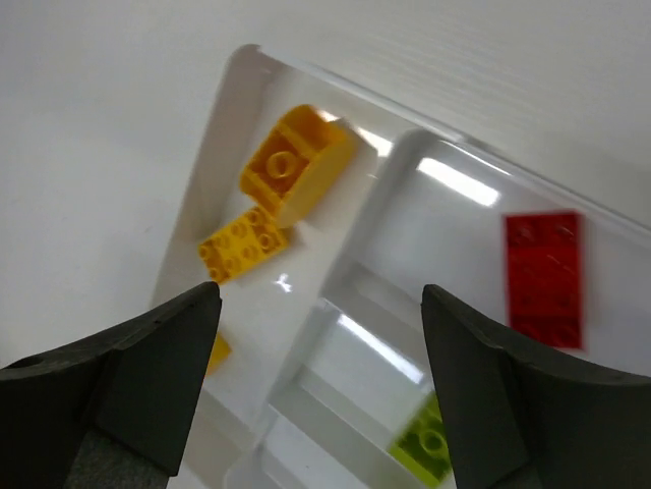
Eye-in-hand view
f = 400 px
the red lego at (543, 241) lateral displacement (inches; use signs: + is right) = 4
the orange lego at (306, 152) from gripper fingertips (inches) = 4
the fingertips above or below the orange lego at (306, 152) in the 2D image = below
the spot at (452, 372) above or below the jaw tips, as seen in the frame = below
